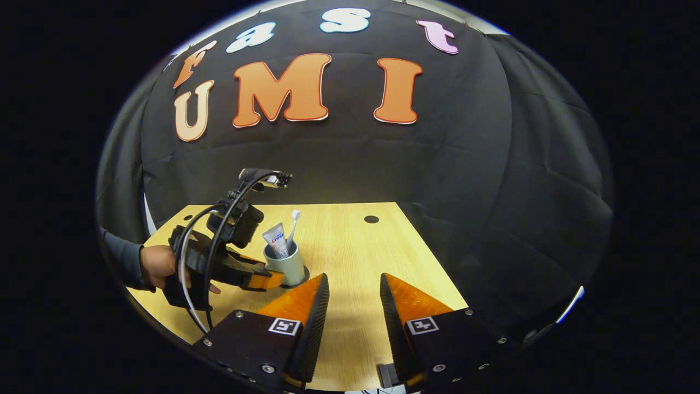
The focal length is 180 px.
<question>Work out which of the cup at pixel (285, 267) and the bench at pixel (350, 241) is closer to the camera.</question>
<answer>the cup</answer>
<question>How far from the camera would you say the point at (447, 253) is? Roughly is fine. Write numbers in words.</question>
<answer>twenty-nine inches</answer>
<question>How far back from the lens is the point at (391, 306)? Roughly is fine. Write numbers in words.</question>
<answer>four inches</answer>
<question>what is distance of the point at (254, 98) to the camera
Roughly is fine. Write numbers in words.</question>
<answer>eighteen inches</answer>
<question>depth of the point at (454, 180)
Roughly is fine. Write numbers in words.</question>
<answer>twenty-four inches</answer>
<question>what is distance of the point at (271, 134) to the camera
Roughly is fine. Write numbers in words.</question>
<answer>twenty-one inches</answer>
<question>Checking: how far is the point at (254, 98) from the cup at pixel (285, 267)? Roughly is fine. Write numbers in words.</question>
<answer>twenty-four inches</answer>
